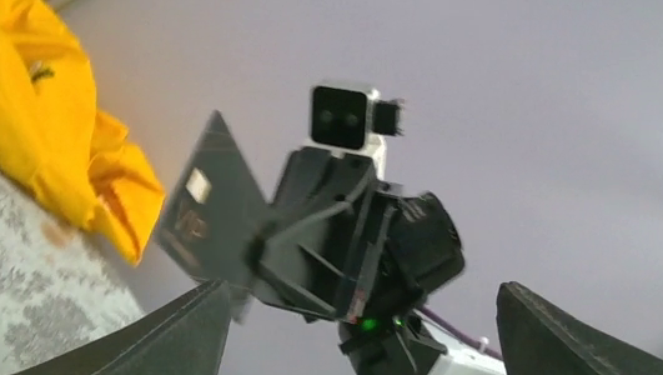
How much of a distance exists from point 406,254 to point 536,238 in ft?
1.588

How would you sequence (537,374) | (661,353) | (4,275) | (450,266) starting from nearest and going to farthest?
(537,374) → (450,266) → (4,275) → (661,353)

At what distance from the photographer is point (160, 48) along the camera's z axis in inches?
34.91

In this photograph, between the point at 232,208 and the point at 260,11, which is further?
the point at 260,11

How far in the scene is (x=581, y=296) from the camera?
2.585 ft

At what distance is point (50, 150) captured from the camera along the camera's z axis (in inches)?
26.55

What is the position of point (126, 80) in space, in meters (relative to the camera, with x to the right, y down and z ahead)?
(-0.319, -0.166, 0.881)

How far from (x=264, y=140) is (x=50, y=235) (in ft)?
1.084

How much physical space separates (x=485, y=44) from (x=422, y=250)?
55.3 centimetres

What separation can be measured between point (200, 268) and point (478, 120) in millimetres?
696

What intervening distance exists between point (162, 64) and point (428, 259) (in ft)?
2.101

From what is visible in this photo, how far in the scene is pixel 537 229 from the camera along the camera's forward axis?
80.3cm

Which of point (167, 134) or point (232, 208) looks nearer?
point (232, 208)

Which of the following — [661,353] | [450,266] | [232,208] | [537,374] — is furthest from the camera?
[661,353]

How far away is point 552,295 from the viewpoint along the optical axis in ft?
2.594

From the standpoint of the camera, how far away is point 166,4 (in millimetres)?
895

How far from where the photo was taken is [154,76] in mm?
881

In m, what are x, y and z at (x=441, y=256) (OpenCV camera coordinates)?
(0.084, 0.053, 0.399)

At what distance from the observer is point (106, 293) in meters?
0.690

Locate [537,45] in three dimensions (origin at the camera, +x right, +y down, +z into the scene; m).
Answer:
(0.325, -0.222, 0.836)

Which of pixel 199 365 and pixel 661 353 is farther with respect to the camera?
pixel 661 353

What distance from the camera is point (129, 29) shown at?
892 mm

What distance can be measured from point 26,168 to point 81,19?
34.7cm
